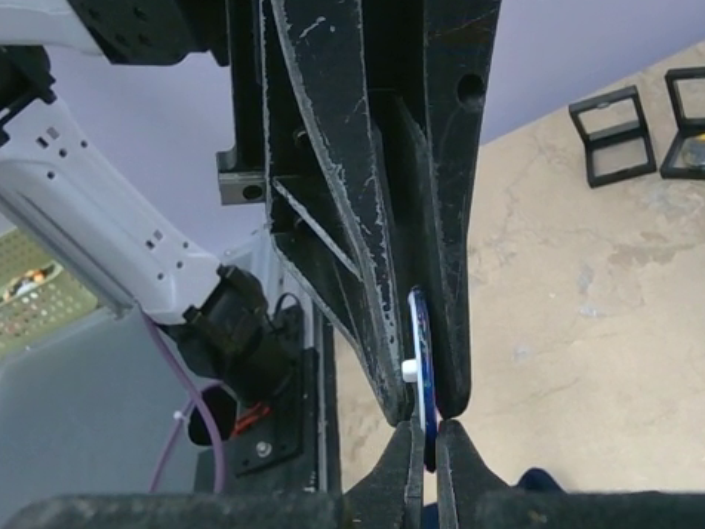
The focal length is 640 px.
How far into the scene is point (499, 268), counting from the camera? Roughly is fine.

roughly 63 centimeters

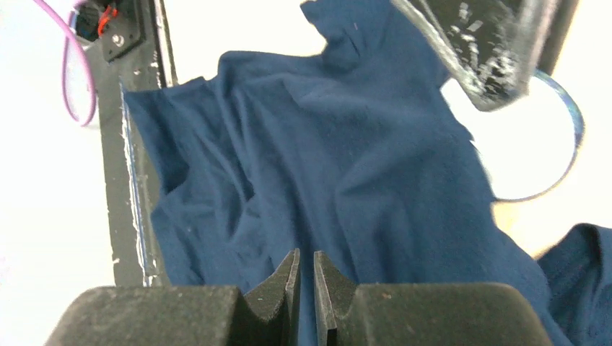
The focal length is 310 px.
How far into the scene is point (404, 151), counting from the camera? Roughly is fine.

roughly 22 centimeters

